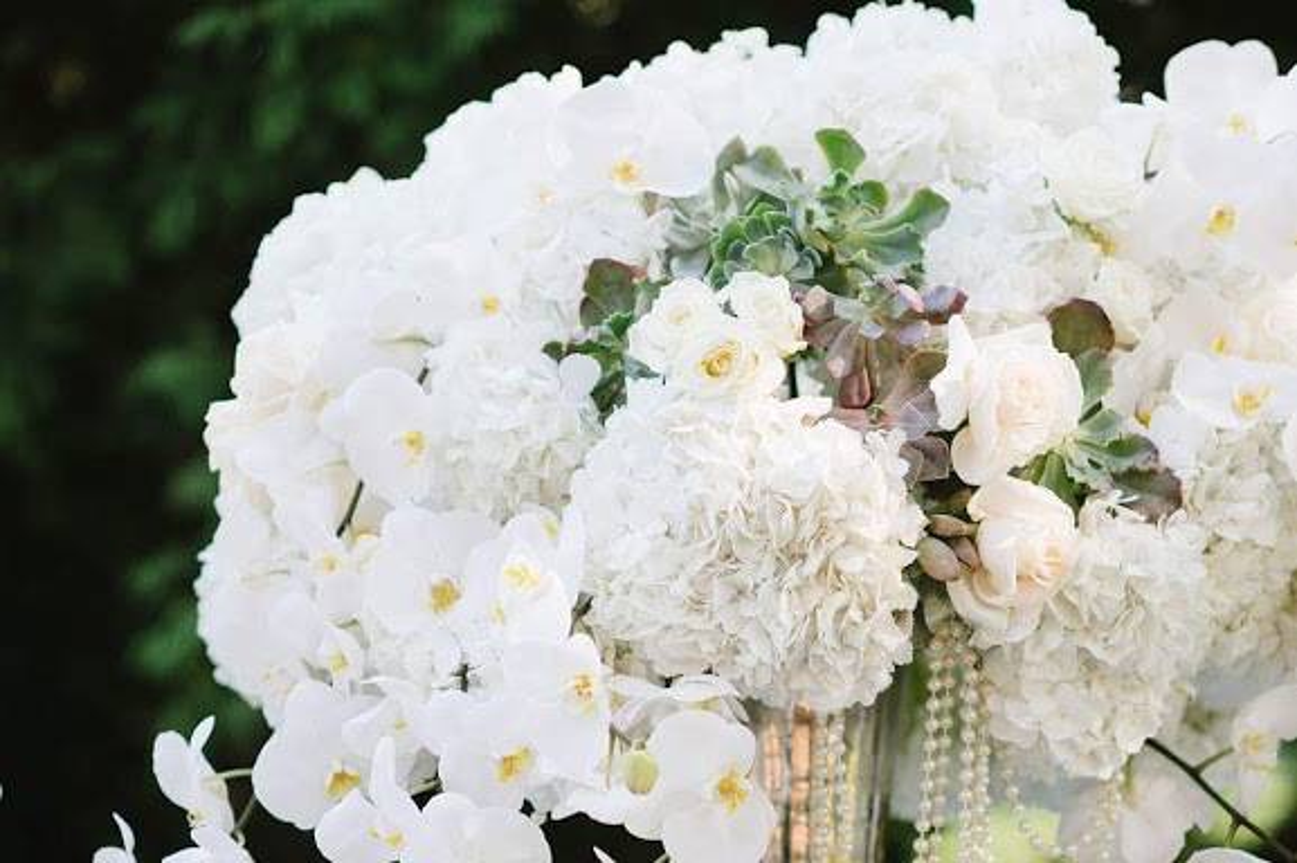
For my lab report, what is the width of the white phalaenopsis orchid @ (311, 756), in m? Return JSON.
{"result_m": 0.07}
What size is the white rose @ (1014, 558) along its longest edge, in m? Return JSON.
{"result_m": 0.08}
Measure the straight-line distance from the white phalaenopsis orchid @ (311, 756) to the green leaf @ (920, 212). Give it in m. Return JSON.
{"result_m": 0.43}
